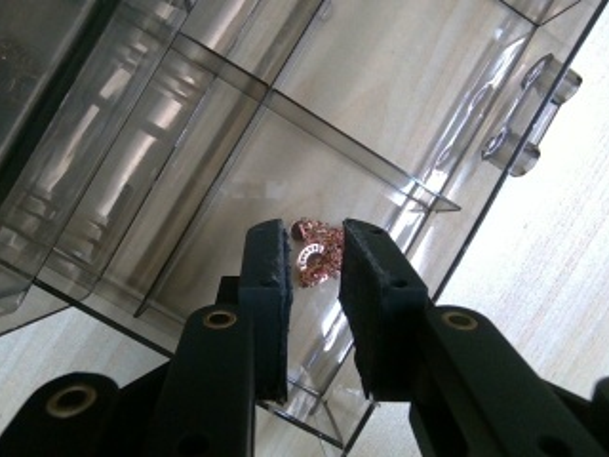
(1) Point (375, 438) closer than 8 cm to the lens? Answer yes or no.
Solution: no
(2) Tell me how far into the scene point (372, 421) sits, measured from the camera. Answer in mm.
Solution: 139 mm
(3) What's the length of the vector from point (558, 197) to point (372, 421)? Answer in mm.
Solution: 99 mm
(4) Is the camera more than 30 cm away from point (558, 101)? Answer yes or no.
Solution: no
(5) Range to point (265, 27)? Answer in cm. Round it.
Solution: 13 cm
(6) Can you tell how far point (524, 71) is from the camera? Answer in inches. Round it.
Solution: 6 in
